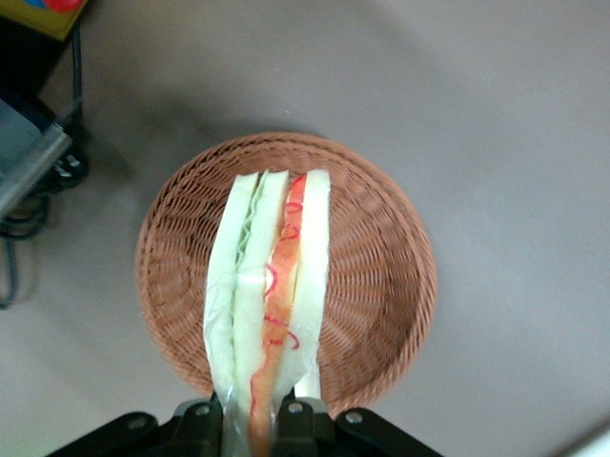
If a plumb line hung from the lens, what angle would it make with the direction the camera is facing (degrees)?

approx. 12°

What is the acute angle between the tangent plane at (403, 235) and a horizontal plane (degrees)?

approx. 60°

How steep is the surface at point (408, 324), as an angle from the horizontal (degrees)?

approx. 54°

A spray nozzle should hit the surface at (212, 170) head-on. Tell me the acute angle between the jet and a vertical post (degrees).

approx. 59°

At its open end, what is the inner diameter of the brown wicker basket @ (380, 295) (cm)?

approx. 26 cm

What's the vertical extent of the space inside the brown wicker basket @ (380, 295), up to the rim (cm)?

approx. 4 cm

